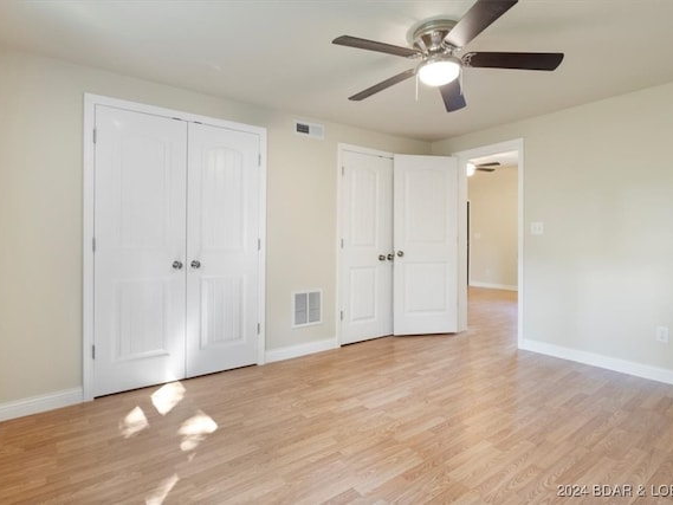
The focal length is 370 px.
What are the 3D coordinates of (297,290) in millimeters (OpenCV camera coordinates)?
(-395, 387, 3809)

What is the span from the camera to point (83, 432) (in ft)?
7.62

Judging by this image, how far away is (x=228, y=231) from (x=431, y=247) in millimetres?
2422

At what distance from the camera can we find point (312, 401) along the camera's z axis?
2716 mm

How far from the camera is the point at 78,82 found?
2.71 metres

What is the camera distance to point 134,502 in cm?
170

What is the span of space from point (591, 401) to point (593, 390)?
235 millimetres

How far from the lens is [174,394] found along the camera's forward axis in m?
2.88

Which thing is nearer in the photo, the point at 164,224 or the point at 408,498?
the point at 408,498

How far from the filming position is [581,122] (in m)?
3.47

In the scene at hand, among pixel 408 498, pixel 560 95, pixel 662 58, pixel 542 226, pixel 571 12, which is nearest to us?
pixel 408 498

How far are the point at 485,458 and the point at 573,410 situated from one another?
0.98 m

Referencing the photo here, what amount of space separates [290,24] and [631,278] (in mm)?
3405

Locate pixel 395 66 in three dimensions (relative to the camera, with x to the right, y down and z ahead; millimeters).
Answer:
(430, -1342, 2665)

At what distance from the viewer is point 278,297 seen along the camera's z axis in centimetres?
368

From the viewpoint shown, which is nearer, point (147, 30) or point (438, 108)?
point (147, 30)

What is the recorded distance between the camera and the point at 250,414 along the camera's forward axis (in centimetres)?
253

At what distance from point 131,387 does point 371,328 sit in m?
2.48

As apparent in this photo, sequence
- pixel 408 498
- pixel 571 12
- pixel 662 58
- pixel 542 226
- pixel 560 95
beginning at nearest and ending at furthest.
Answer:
pixel 408 498
pixel 571 12
pixel 662 58
pixel 560 95
pixel 542 226

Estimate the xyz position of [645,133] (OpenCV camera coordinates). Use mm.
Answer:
(2636, -1020, 3081)

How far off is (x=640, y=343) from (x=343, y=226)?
2.94m

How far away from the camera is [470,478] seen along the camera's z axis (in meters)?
1.82

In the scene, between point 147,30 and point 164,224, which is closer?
point 147,30
